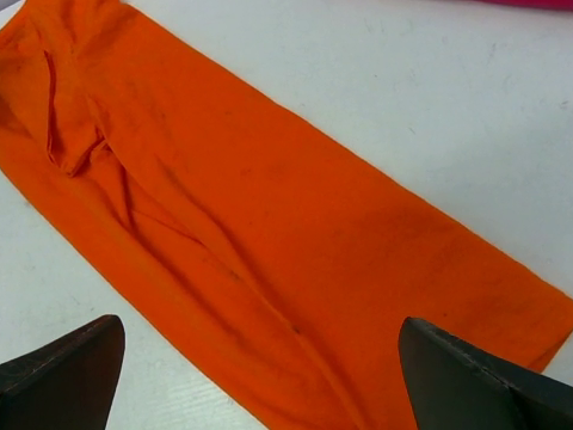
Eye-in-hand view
Prompt: I want to know the distance between the gripper fingertips and the orange cloth @ x=240, y=215.
Response: 22.3 centimeters

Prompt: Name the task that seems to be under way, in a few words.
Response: Folding or straightening a cloth

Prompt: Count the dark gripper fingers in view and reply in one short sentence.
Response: There are two dark gripper fingers in view.

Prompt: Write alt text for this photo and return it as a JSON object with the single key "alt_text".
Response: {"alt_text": "A wrinkled orange cloth lies diagonally across a white surface, with two dark gripper fingers at the bottom edge."}

